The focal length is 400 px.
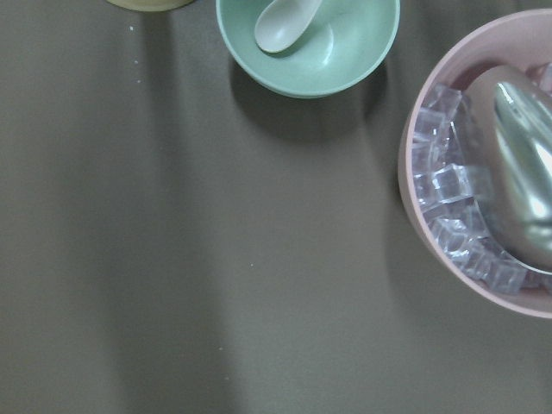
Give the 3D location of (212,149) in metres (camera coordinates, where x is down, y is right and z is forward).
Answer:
(-0.052, -0.059, 0.367)

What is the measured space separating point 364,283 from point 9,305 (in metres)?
0.331

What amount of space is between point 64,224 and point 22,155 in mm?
79

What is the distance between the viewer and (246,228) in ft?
1.189

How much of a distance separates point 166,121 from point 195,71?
5.4 centimetres

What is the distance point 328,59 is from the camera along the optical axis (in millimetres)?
354

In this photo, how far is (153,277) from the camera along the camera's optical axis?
36.7 cm

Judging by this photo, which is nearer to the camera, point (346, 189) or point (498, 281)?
point (498, 281)

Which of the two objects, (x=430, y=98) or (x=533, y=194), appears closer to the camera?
(x=533, y=194)

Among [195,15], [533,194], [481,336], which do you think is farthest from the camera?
[195,15]

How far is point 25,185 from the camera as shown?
379 millimetres

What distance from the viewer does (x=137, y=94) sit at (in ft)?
1.229

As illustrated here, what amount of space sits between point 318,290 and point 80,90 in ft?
0.955

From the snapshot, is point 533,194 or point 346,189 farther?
point 346,189

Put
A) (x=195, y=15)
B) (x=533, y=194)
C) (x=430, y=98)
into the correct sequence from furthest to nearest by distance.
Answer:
(x=195, y=15) → (x=430, y=98) → (x=533, y=194)

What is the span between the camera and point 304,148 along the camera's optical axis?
0.361m

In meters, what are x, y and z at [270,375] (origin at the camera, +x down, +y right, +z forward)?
(0.151, -0.006, 0.355)

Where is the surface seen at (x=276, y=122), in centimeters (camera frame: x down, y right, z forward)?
(-7.6, -0.1, 36.4)

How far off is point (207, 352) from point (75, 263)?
14.8cm

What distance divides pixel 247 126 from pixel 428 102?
0.516 feet

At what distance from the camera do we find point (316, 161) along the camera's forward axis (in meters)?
0.360

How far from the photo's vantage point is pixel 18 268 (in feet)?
1.235

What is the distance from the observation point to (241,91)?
0.367 meters
